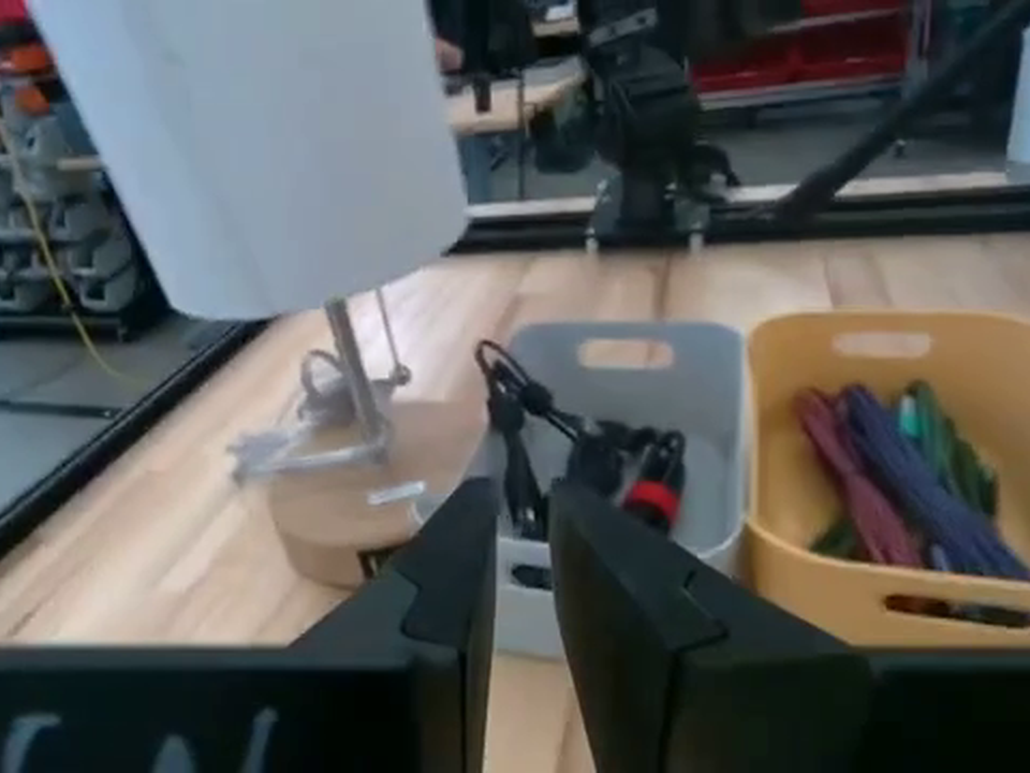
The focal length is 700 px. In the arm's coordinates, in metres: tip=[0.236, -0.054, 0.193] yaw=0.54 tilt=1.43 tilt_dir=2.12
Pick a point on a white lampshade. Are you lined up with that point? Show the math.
White lampshade: at (258, 104)
Going straight down, the gripper lands: below the picture
Error right in the picture ≈ -0.082 m
Error up in the picture ≈ 0.189 m
Picture right, in the arm's axes = (cos(yaw), sin(yaw)) = (cos(0.54), sin(0.54)) = (0.858, 0.514)
Picture up, in the arm's axes = (-sin(yaw), cos(yaw)) = (-0.514, 0.858)
Move = error right × picture right + error up × picture up = -0.082 × (0.858, 0.514) + 0.189 × (-0.514, 0.858) = (-0.168, 0.120) m
Goal = tip + move = (0.236, -0.054) + (-0.168, 0.120) = (0.068, 0.066) m
Distance to move = √((-0.168)² + 0.120²) = 0.206 m
Lined up (within 0.02 m)? 0.206 ≥ 0.02, so no
